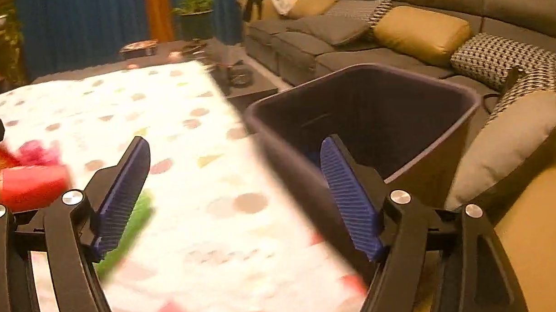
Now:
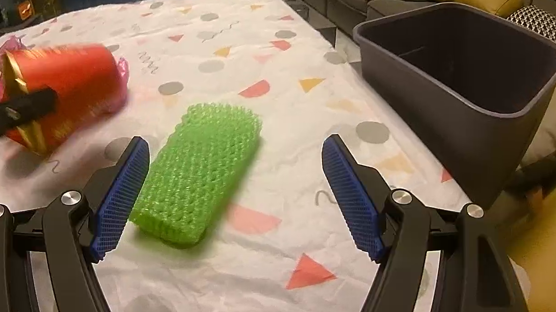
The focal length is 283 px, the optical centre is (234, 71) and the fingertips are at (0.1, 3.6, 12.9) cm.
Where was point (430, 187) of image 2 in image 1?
[293, 251]
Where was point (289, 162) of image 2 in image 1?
[172, 228]
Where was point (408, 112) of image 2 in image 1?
[293, 182]
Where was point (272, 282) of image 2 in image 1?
out of view
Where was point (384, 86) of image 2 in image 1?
[269, 160]
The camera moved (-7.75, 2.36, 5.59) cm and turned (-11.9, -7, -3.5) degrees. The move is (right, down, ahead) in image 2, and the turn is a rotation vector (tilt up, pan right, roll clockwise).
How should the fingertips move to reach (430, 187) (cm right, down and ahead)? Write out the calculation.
Same point in image 1: (293, 251)
Lens distortion: too large to triangulate
Depth ≈ 15.9 cm
Right of the camera ≈ 14.6 cm
Down from the camera ≈ 8.6 cm
Offset = (right, down, depth) − fingertips = (14.6, 8.6, 15.9) − (0.1, 3.6, 12.9) = (14.5, 5.0, 3.0) cm
Is that point where the fingertips would close? no
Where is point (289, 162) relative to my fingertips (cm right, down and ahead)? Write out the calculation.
Same point in image 1: (172, 228)
Lens distortion: too large to triangulate
Depth ≈ 20.4 cm
Right of the camera ≈ 4.2 cm
Down from the camera ≈ 6.9 cm
Offset = (right, down, depth) − fingertips = (4.2, 6.9, 20.4) − (0.1, 3.6, 12.9) = (4.1, 3.3, 7.5) cm
Is that point where the fingertips would close? no
